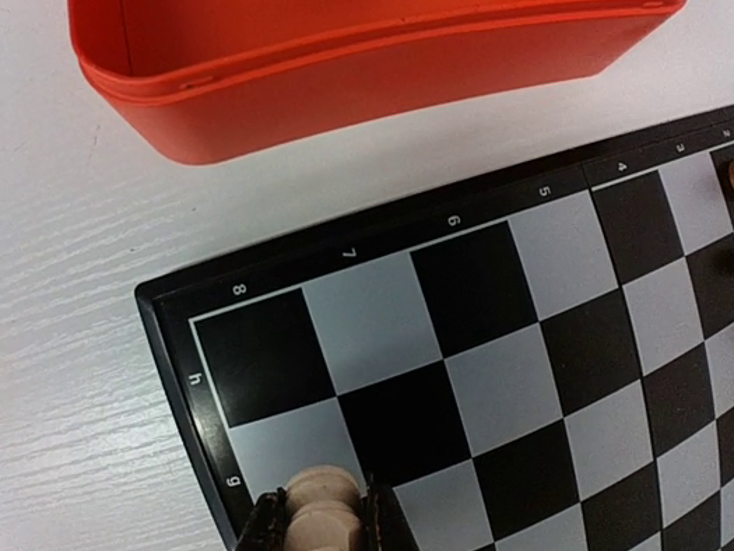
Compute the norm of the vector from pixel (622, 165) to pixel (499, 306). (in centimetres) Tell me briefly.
The 3D distance between pixel (622, 165) and pixel (499, 306) comes to 6.7 centimeters.
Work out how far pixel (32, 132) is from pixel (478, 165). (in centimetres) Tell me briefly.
As the crow flies, pixel (32, 132) to pixel (478, 165) is 15.8 centimeters.
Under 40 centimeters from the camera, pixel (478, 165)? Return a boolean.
true
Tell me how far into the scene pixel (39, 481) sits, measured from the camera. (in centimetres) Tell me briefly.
From where the picture was taken, pixel (39, 481) is about 13.2 centimeters away.
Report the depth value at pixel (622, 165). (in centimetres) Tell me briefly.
Pixel (622, 165) is at a depth of 14.5 centimeters.
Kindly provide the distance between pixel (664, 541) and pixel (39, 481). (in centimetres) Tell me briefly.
The actual distance between pixel (664, 541) and pixel (39, 481) is close to 23.1 centimeters.
